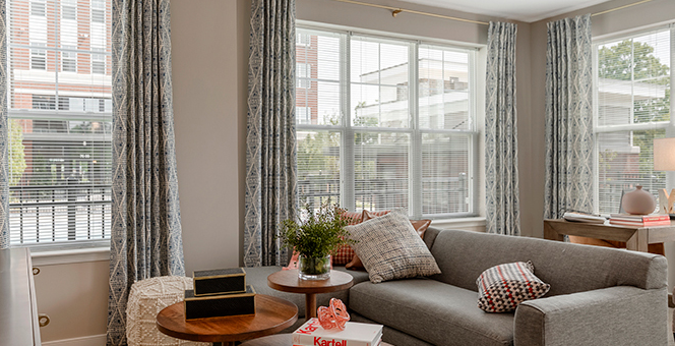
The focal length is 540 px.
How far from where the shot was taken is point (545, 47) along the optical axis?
5475 millimetres

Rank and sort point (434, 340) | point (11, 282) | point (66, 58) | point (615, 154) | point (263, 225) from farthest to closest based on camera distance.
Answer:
point (615, 154)
point (263, 225)
point (66, 58)
point (434, 340)
point (11, 282)

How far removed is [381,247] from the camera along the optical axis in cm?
339

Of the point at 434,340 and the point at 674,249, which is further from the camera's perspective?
the point at 674,249

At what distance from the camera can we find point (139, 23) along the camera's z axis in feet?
10.9

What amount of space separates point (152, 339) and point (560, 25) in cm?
451

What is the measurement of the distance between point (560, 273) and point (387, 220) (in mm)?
1163

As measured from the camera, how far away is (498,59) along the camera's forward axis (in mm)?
5283

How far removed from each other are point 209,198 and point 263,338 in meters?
1.61

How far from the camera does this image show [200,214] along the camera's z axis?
3.64 metres

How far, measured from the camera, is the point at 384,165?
4.85m

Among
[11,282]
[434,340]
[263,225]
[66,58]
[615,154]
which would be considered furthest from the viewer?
[615,154]

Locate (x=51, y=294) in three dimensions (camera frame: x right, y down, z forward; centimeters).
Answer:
(-176, 75, 320)

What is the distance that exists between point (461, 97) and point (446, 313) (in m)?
3.20

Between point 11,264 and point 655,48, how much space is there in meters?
4.99

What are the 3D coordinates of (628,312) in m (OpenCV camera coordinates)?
(1.24, 0.60, 2.37)

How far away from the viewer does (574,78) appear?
513 cm

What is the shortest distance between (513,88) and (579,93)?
584 mm

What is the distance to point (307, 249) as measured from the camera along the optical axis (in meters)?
2.53

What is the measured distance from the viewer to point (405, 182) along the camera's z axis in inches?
196

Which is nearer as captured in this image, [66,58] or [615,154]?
[66,58]

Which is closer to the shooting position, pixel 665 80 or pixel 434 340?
pixel 434 340

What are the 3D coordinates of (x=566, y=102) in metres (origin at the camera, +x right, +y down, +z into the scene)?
(2.13, -0.66, 5.17)
